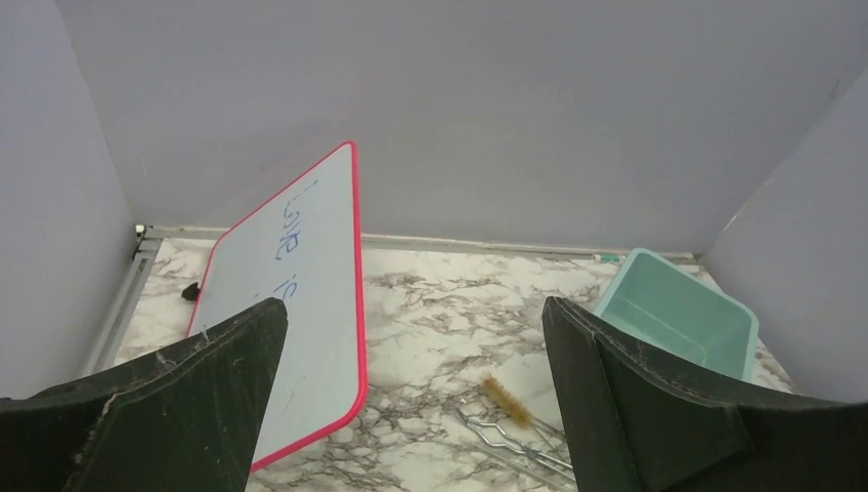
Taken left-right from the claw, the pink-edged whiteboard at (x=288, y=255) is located 17.5 cm to the left.
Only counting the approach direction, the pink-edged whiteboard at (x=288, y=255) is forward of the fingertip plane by 26.6 cm.
